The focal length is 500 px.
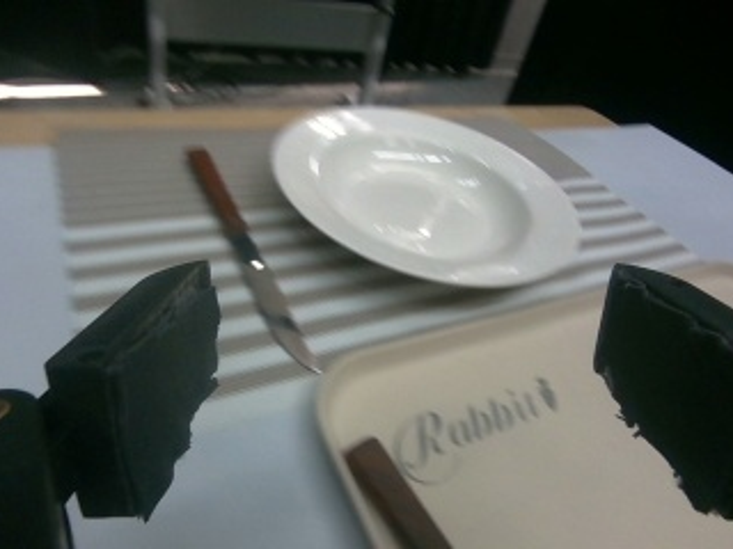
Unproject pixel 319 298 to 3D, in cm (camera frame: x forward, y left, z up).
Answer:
(28.3, 2.7, -1.4)

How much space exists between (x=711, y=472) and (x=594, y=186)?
0.449m

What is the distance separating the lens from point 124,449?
65mm

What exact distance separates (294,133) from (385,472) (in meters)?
0.240

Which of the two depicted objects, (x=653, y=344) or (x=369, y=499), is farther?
(x=369, y=499)

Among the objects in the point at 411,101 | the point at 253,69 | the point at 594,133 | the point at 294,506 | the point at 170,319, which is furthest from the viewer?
the point at 411,101

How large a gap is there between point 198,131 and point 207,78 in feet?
5.578

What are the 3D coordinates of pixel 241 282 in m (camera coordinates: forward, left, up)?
(0.279, 0.070, -0.005)

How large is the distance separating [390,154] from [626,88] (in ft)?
3.633

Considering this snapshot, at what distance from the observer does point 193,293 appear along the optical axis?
87 millimetres

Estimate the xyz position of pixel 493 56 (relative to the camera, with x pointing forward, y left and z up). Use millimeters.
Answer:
(2672, -682, 1176)

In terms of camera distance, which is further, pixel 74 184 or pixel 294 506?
pixel 74 184

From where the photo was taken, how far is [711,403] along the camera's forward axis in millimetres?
70

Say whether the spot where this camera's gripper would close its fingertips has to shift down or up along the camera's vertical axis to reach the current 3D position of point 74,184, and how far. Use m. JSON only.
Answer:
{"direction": "up", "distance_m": 0.065}

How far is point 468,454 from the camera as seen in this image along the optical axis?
8.89 inches

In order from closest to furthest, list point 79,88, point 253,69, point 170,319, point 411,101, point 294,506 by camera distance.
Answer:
point 170,319 < point 294,506 < point 79,88 < point 253,69 < point 411,101

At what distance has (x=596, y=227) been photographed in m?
0.413

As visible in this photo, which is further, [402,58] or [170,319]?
[402,58]

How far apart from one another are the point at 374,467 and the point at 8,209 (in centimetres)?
25.4

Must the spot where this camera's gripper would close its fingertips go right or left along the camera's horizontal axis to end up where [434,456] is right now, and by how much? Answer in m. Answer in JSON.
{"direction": "right", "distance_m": 0.021}

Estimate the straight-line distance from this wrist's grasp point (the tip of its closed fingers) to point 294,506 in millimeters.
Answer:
122

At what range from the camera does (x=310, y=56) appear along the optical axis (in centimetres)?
220.6

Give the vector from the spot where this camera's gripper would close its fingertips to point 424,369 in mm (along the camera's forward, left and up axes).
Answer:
(144, -21, -41)

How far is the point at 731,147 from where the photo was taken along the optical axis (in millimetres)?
1015

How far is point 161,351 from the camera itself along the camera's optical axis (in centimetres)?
7.4

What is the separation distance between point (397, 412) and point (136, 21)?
6.875ft

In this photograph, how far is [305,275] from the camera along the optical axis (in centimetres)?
29.4
